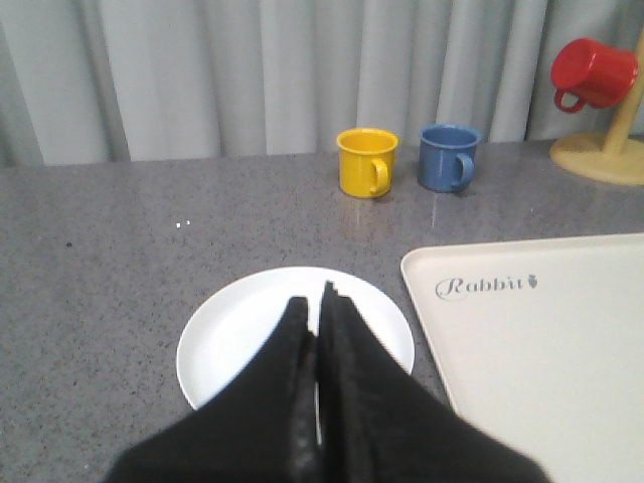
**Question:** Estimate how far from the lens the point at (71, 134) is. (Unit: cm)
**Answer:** 69.6

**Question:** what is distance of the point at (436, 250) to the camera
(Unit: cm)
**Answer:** 50.3

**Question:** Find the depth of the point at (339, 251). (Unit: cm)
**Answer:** 52.7

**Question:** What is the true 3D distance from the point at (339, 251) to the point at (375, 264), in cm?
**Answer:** 4.4

